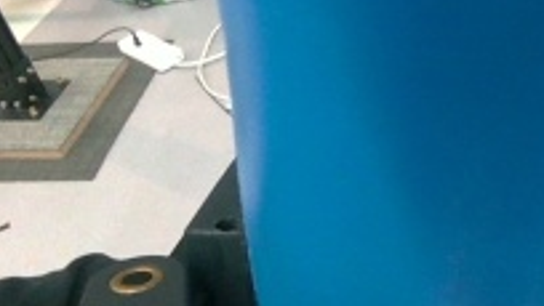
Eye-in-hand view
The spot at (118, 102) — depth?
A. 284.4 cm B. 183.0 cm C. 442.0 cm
B

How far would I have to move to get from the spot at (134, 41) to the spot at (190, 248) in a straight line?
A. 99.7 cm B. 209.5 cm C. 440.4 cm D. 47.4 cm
B

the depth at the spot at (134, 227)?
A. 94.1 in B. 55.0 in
B

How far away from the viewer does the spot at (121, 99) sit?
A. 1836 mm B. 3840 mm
A

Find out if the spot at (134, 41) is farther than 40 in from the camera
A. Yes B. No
A

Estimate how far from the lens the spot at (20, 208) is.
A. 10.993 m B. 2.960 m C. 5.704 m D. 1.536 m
D

